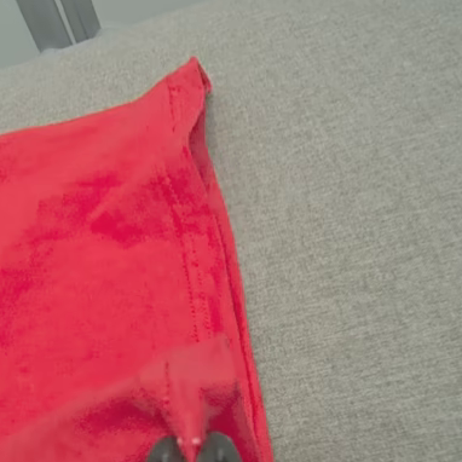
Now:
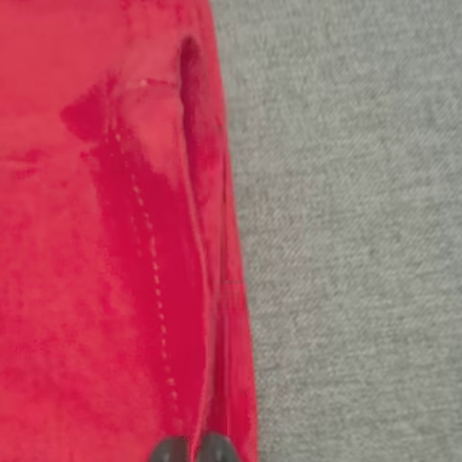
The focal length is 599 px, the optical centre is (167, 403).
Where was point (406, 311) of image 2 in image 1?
[355, 399]
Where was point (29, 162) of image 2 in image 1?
[133, 333]
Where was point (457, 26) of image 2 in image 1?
[382, 227]
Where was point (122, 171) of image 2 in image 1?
[185, 334]
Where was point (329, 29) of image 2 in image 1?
[303, 238]
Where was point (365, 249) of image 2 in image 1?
[329, 365]
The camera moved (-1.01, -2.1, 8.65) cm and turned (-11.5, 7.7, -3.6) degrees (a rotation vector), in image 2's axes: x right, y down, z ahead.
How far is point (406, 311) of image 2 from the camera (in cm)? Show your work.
Same point in image 1: (355, 399)
Lens distortion: small
Corrected for the turn = (355, 399) rotated by (11.5, -7.7, 3.6) degrees = (276, 288)
Shift in x = 276 - 406 = -130 px
Pixels from centre = 276 - 167 = 109 px
Depth = (focal length * move right - pixels from centre * move ahead) / shift = (599 * (-1.01) - 109 * 8.65) / (-130) = (-604.99 - 942.85) / (-130) = -1547.84 / (-130) = 11.9 cm
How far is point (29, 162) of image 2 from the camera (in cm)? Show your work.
Same point in image 1: (133, 333)
Lens distortion: small
Corrected for the turn = (133, 333) rotated by (11.5, -7.7, 3.6) degrees = (56, 199)
Shift in y = 199 - 162 = 37 px
Pixels from centre = 199 - 403 = -204 px
Depth = (focal length * move down - pixels from centre * move ahead) / shift = (599 * (-2.1) - (-204) * 8.65) / 37 = (-1257.9 - (-1764.6)) / 37 = 506.7 / 37 = 13.7 cm
